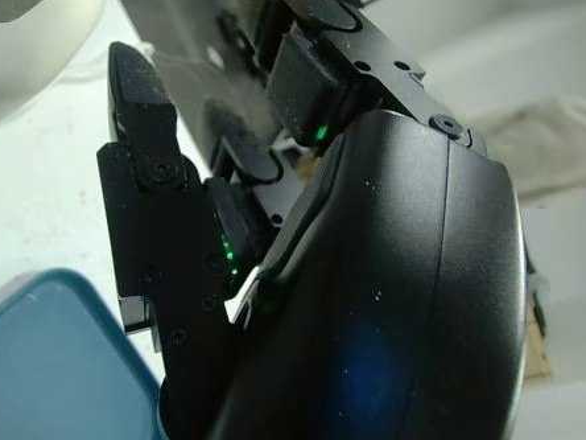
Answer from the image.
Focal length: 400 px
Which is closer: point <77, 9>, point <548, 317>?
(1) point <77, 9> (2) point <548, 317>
1
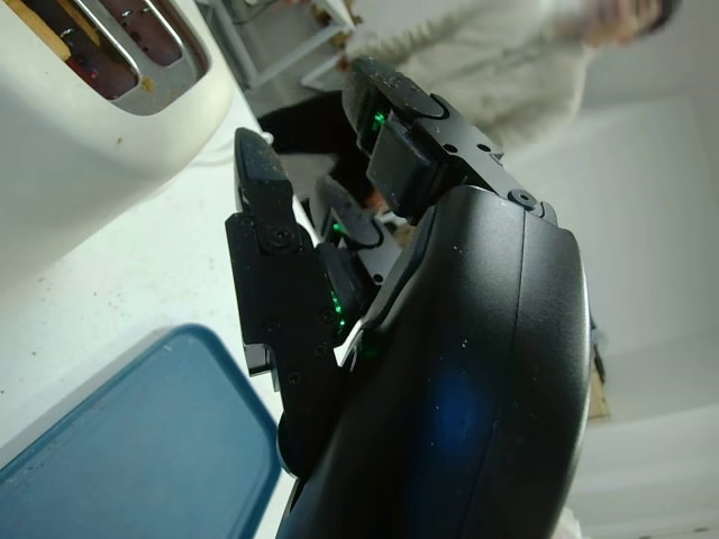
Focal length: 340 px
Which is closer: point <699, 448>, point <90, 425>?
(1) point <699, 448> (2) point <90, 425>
2
